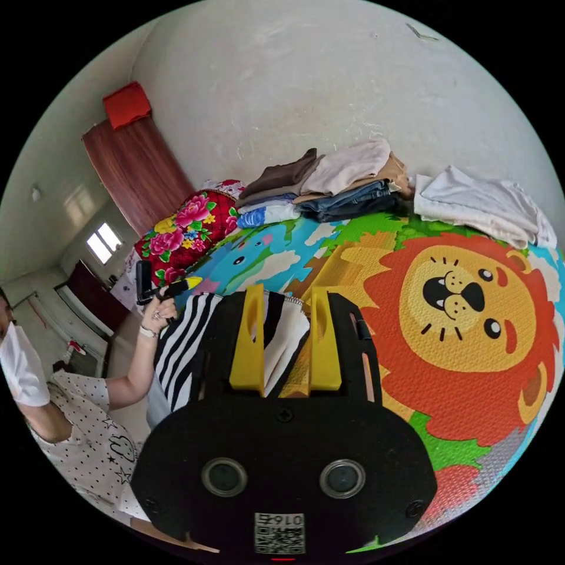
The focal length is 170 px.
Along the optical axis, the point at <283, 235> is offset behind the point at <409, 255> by 0.345 metres.
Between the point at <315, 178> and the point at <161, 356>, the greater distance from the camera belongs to the point at <315, 178>.
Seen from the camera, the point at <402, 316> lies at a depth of 0.216 metres.
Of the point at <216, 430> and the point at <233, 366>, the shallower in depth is the point at <216, 430>.
